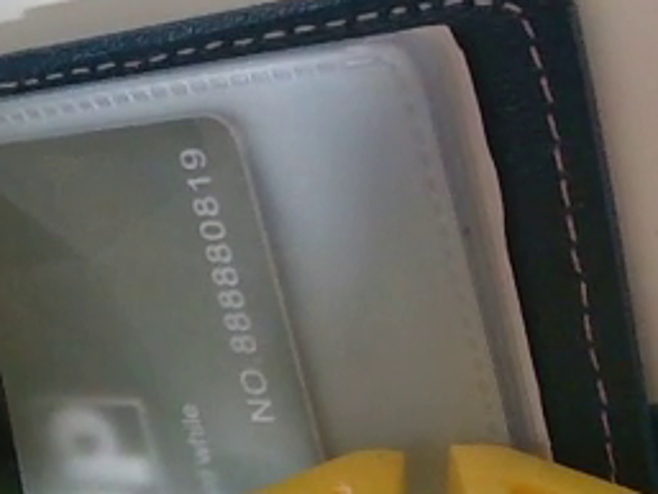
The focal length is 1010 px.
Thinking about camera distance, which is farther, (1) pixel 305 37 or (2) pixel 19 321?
(2) pixel 19 321

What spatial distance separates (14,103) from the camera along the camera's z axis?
101 mm

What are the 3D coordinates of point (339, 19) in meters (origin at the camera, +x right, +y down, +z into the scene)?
(0.001, -0.020, 0.086)

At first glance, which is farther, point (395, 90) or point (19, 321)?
point (19, 321)

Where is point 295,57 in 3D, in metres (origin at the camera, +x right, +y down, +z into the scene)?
(-0.003, -0.016, 0.086)

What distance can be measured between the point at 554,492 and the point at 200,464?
0.127 ft

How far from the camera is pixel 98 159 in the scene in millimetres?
98

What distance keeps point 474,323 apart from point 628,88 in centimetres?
2.4

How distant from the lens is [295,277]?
9.3cm

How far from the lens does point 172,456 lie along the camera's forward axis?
106 millimetres

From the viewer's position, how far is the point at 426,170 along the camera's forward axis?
0.09 m

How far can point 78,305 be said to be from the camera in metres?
0.10

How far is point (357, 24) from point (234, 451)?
0.145 ft

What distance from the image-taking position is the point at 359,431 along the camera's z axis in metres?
0.10

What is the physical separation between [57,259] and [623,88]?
0.190 ft

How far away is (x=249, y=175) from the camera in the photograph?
91 mm

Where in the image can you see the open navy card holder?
[564,195]

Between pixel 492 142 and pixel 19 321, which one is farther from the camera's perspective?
pixel 19 321
